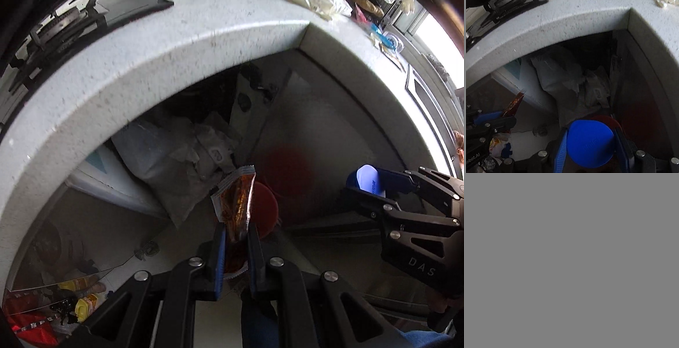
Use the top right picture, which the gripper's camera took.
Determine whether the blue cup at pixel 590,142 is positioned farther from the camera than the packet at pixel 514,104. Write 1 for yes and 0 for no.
0

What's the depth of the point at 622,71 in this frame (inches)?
12.3

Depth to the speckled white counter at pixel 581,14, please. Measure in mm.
157

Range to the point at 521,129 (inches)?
31.7

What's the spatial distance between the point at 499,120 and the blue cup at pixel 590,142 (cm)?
11.2

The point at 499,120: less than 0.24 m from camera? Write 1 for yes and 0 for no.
1

